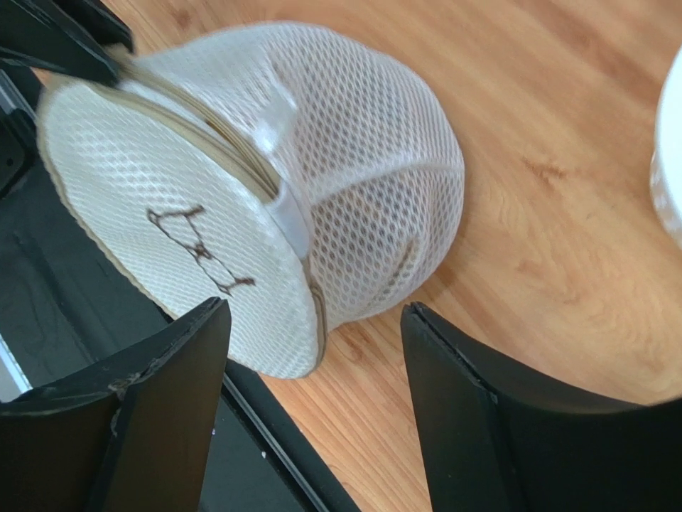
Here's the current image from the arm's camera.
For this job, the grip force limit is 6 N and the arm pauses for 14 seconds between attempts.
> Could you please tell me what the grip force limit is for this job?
6 N
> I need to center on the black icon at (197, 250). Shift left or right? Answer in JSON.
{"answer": "left"}
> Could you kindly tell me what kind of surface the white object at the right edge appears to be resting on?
A wood-grain surface
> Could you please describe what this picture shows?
A white mesh bag with a zip and a dark bra-shaped design is held up by a black gripper over a wood-grain surface, with two black gripper fingers in the foreground and part of a white object at the right edge.
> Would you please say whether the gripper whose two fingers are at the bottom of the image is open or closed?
The gripper is open.
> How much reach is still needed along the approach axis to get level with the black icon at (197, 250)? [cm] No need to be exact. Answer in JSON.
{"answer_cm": 4}
